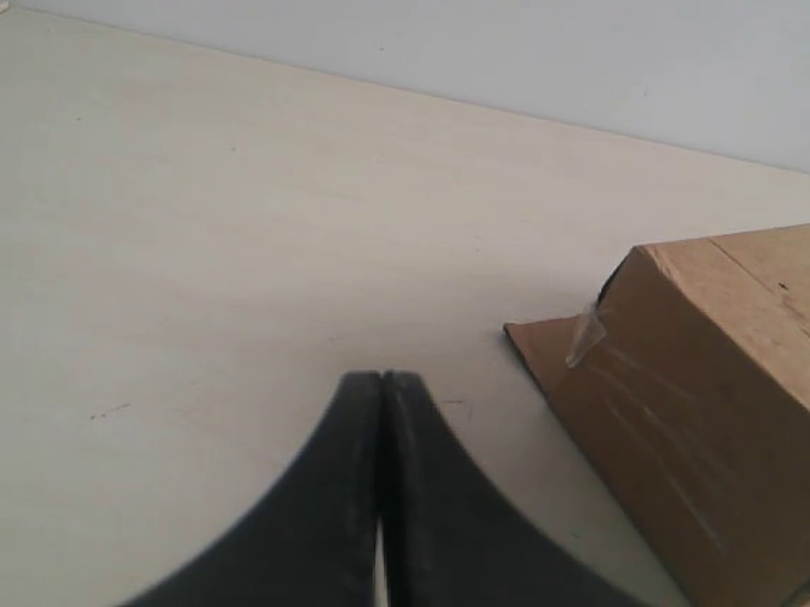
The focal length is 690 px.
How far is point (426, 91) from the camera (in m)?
0.69
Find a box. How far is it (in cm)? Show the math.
Pixel: (692, 381)
Edges: (670, 243), (670, 569)
Size in pixels = 569 - 243 = 326 px
Actual size: about 14.1 cm
Distance from the camera = focal length * actual size / size in pixels = 690 * 14.1 / 326 = 29.8 cm
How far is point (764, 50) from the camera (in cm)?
63.0
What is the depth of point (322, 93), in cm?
64.6
